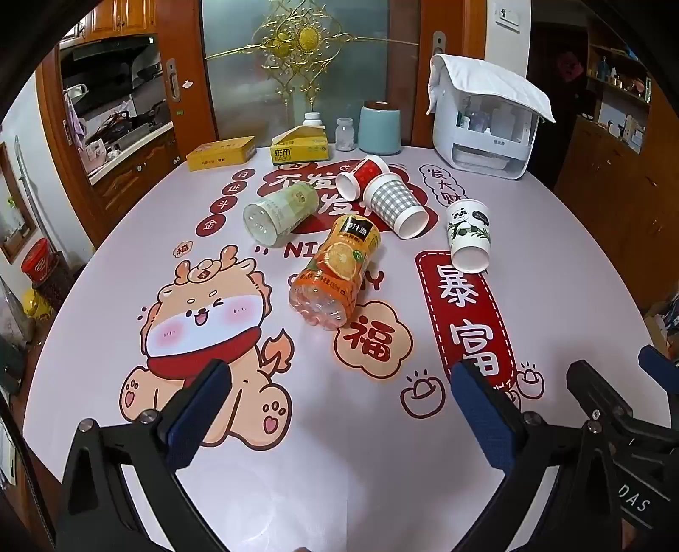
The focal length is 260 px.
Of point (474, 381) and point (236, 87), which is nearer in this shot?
point (474, 381)

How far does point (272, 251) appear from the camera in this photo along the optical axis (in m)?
0.355

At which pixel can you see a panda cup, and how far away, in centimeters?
[467,237], 29.2 centimeters

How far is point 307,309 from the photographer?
0.251 meters

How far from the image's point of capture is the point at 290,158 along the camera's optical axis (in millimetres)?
549

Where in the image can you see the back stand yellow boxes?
(220, 154)

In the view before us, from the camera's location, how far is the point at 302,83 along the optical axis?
0.562 meters

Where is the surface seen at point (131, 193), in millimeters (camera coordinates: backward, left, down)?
(-1107, 1218, -559)

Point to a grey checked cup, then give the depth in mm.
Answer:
[395,204], 340 mm

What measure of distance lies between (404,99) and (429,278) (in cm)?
59.9

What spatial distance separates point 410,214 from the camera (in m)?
0.327

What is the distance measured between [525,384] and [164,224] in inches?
24.55

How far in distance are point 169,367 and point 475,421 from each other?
0.285 meters

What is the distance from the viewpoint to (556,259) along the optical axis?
0.350 metres

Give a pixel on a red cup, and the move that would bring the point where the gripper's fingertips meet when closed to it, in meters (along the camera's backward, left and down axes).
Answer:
(361, 175), offset (-0.271, -0.039, -0.221)

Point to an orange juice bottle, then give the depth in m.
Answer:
[335, 271], 0.241 m

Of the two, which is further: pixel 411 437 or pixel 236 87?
pixel 236 87

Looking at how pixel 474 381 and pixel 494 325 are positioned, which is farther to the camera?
pixel 494 325

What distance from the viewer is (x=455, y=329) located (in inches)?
10.52

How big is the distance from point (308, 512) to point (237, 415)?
4.28 inches

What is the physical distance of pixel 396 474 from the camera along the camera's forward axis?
17.4 cm

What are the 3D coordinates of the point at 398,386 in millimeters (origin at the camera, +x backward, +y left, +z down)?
(-229, -57, 92)

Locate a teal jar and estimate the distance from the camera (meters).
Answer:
(380, 127), 0.541 meters
